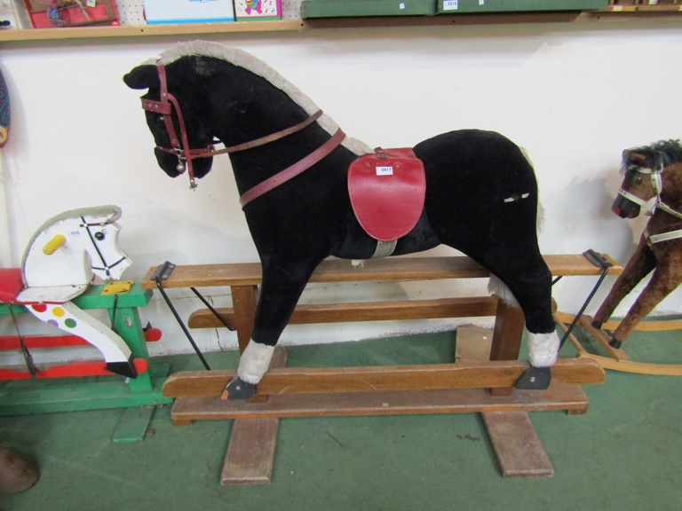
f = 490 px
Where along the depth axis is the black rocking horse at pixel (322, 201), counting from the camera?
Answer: 1.12 metres
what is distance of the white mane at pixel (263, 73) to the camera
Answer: 1.03 metres
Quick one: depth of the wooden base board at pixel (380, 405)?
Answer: 1.44 metres
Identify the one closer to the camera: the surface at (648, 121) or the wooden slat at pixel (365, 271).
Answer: The wooden slat at pixel (365, 271)
